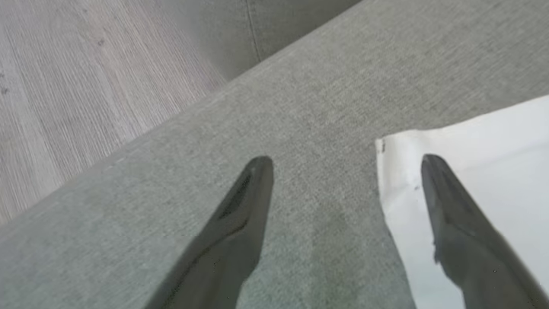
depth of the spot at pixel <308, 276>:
116 mm
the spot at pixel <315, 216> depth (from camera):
123 mm
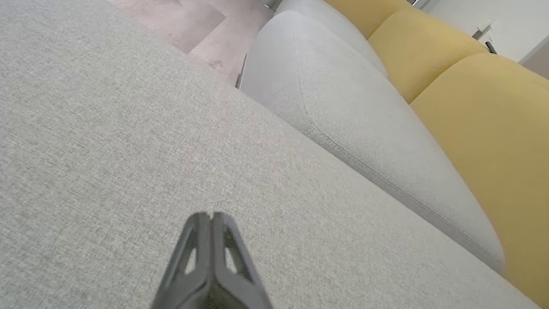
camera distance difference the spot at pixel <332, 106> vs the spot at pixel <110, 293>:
589 mm
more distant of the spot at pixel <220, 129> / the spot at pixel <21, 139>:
The spot at pixel <220, 129>
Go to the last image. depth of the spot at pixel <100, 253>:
154 mm
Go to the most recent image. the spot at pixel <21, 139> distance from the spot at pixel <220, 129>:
158 mm
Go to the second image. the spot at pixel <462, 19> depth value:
2558 mm
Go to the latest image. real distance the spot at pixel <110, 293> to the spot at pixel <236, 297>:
99 mm
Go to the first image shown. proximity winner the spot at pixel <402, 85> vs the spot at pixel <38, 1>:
The spot at pixel <402, 85>
